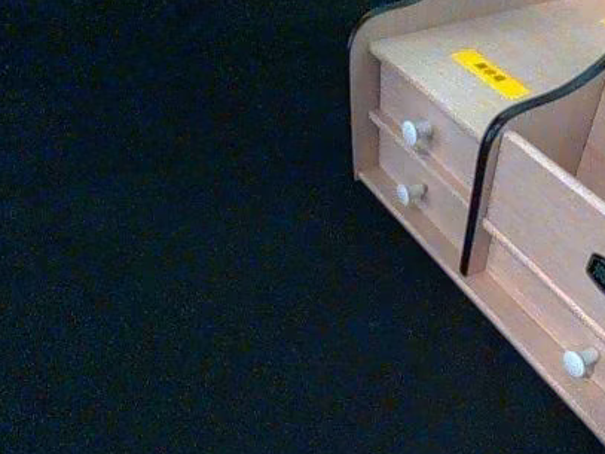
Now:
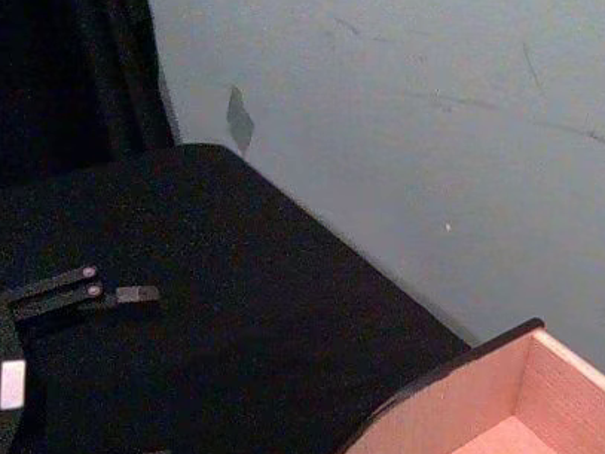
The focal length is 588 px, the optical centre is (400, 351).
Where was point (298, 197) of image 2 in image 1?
out of view
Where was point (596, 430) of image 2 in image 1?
out of view
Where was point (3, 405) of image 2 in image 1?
out of view
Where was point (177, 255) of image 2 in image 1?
out of view
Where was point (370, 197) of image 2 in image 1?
out of view
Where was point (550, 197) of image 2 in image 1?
out of view
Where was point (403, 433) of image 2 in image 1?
out of view
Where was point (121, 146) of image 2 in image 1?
out of view
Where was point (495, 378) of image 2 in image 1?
out of view
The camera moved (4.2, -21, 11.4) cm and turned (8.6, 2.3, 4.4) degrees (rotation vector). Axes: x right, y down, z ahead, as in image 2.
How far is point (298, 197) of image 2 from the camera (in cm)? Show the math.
Match in image 1: out of view, so can't triangulate
Depth by eye ≈ 60.0 cm
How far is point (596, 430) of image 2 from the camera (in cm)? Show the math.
Match in image 1: out of view, so can't triangulate
Depth by eye ≈ 24.0 cm
